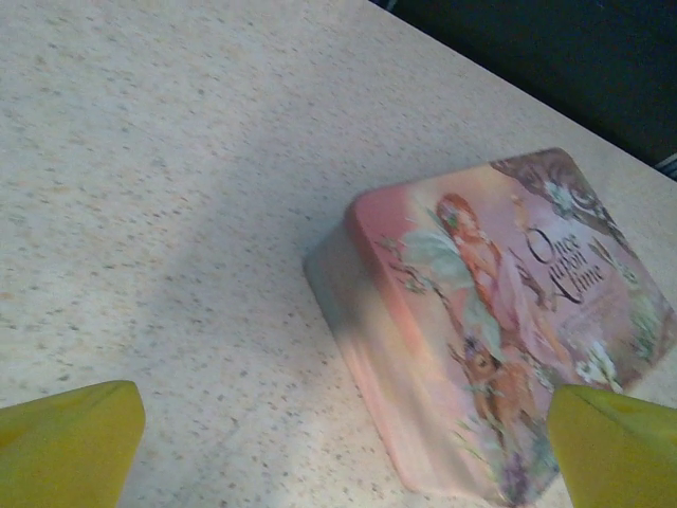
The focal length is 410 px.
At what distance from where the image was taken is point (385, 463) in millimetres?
262

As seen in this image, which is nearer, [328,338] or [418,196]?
[418,196]

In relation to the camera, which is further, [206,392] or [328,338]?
[328,338]

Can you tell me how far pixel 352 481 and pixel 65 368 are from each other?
0.173 meters

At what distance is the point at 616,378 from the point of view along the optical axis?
262 mm

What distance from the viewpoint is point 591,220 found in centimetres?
32.7

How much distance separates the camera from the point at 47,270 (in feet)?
0.737

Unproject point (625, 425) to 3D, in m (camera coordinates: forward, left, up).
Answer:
(0.070, -0.049, -0.029)

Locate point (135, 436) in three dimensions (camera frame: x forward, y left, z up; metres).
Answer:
(0.092, 0.045, -0.041)

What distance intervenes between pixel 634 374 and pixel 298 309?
22.8cm

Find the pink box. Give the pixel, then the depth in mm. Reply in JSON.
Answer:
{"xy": [497, 319], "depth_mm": 236}

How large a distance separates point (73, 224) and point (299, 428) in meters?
0.181

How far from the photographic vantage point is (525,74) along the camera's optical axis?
0.557 meters

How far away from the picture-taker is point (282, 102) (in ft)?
1.162

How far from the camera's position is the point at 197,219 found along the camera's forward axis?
0.275 m

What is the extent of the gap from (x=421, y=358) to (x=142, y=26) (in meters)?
0.325

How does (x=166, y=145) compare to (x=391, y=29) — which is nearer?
(x=166, y=145)

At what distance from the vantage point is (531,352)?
0.238 meters
